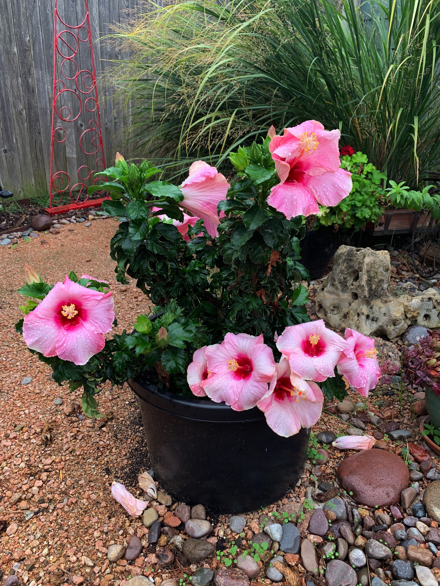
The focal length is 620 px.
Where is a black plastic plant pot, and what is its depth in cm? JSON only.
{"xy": [216, 452], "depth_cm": 106.8}
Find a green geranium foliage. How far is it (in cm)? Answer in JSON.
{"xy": [358, 197], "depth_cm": 183.7}
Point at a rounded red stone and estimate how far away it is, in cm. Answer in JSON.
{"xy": [374, 477], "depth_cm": 119.3}
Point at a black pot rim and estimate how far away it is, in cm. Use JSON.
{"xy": [192, 405], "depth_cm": 100.9}
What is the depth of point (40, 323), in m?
0.891
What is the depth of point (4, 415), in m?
1.400
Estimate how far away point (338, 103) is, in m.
2.064
